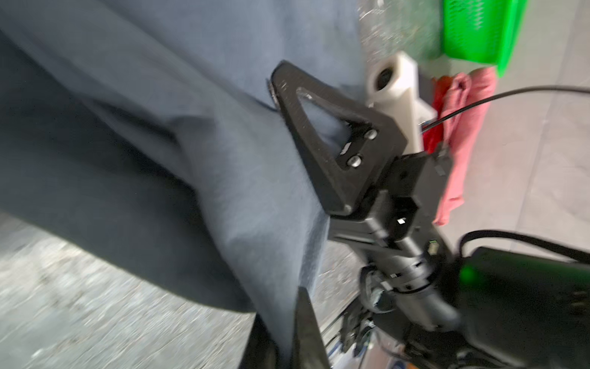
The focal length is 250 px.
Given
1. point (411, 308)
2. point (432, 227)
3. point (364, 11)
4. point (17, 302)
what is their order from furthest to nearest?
point (364, 11), point (411, 308), point (432, 227), point (17, 302)

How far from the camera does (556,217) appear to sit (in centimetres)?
53.4

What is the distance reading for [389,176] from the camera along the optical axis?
13.6 centimetres

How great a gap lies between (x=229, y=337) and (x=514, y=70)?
695 mm

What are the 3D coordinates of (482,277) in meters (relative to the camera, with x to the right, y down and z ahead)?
(0.101, 0.046, 0.144)

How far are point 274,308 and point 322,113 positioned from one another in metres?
0.089

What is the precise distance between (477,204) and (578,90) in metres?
0.267

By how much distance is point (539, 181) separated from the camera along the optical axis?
1.773 ft

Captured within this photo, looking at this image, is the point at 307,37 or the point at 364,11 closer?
the point at 307,37

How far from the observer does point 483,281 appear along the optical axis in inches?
5.65

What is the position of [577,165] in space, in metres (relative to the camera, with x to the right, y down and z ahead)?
(0.536, -0.035, 0.501)

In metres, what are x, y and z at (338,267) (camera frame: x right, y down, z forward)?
(0.056, 0.100, 0.343)

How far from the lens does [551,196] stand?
1.745ft

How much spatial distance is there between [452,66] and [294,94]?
0.571 meters

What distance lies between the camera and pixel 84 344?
13.1cm

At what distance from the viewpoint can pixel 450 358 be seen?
206mm

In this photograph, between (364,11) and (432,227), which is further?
(364,11)

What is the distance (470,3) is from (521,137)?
0.314 meters

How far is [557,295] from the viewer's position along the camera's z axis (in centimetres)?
11.9

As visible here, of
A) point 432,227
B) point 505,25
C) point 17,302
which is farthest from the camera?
point 505,25

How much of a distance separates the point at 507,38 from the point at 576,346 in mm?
432

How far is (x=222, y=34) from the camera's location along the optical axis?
0.394ft
